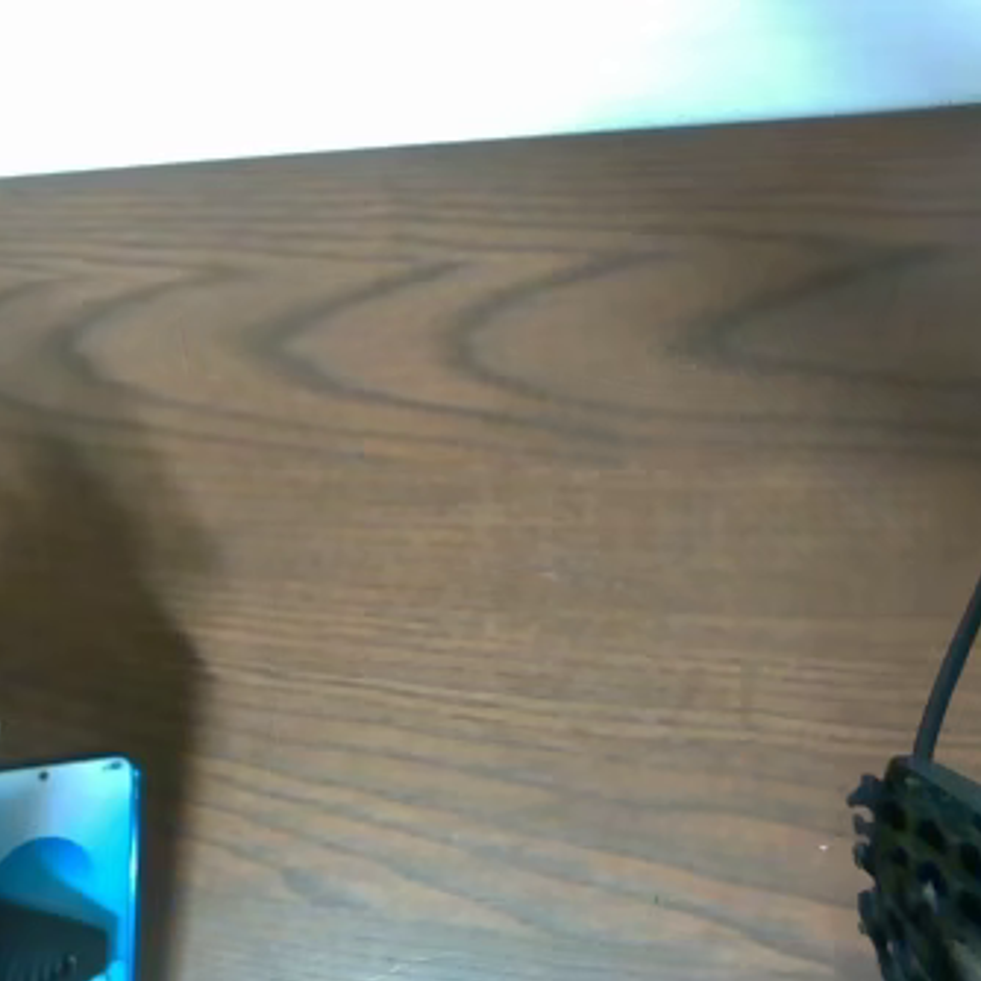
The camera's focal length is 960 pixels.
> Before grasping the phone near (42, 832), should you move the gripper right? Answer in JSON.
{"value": false}
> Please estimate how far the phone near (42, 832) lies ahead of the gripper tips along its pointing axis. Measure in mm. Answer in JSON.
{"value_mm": 197}
